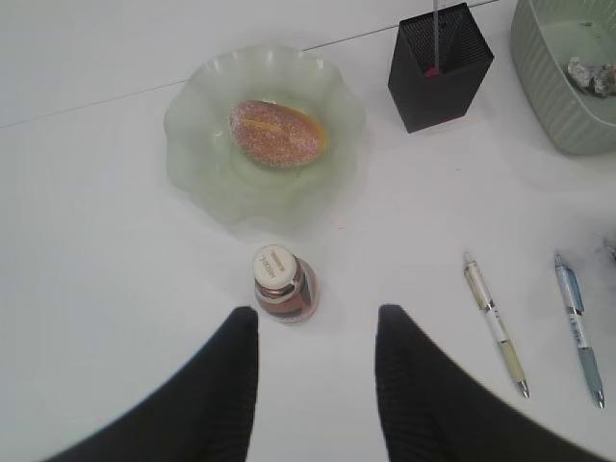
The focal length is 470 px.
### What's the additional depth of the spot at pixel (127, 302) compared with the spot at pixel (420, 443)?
approx. 430 millimetres

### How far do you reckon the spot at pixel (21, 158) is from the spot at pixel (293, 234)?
approx. 344 millimetres

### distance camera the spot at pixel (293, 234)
approx. 526 millimetres

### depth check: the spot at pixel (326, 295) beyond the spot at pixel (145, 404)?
yes

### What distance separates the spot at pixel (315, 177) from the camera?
approx. 537 millimetres

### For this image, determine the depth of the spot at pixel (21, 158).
approx. 575 millimetres

